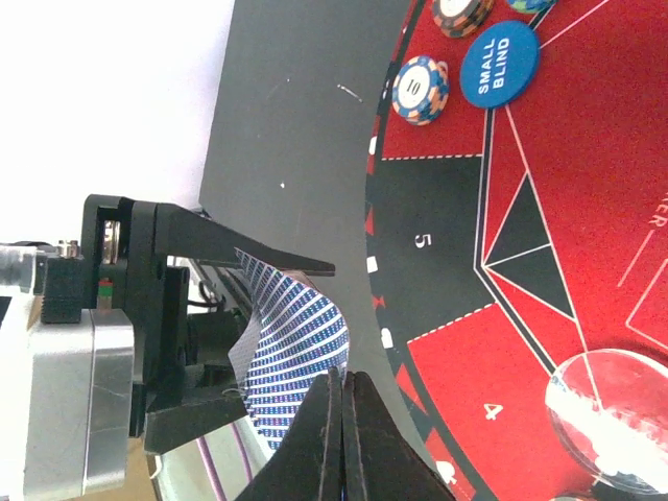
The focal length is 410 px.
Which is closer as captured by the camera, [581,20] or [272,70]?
[581,20]

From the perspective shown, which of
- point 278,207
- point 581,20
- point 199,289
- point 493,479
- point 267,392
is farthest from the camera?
point 199,289

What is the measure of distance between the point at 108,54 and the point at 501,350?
2.029 feet

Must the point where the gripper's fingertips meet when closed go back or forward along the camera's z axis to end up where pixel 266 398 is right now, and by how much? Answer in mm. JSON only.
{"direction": "forward", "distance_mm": 50}

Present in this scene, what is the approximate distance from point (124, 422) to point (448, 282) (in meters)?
0.209

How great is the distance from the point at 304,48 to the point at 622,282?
0.357 meters

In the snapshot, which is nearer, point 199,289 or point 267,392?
point 267,392

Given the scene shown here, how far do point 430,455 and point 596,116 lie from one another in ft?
0.741

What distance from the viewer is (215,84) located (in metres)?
0.650

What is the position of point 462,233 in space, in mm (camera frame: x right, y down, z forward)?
(84, -12, 257)

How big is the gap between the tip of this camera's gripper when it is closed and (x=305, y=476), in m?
0.041

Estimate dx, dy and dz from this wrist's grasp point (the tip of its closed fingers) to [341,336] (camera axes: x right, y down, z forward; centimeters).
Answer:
(0.0, -1.2, 0.9)

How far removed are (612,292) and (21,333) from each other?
226mm

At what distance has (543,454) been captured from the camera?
0.214m

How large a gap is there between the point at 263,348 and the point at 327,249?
22.8 centimetres

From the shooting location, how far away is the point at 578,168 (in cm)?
20.3

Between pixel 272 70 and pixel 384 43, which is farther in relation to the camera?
pixel 272 70

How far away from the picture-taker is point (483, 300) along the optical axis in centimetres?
24.4

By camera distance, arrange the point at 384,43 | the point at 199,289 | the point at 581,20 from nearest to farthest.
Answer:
1. the point at 581,20
2. the point at 384,43
3. the point at 199,289

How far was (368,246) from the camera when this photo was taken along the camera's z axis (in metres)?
0.328

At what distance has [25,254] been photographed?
102 mm

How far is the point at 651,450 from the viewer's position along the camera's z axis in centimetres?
17.3

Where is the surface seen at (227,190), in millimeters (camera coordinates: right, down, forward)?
(-143, -85, 568)

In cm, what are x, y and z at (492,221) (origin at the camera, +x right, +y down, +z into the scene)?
(9.6, -1.8, 24.1)

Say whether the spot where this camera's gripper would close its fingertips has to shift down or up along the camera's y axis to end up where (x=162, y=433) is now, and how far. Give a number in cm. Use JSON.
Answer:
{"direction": "down", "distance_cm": 3.7}

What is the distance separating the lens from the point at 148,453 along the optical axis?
15.5 centimetres

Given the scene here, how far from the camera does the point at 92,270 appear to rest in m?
0.152
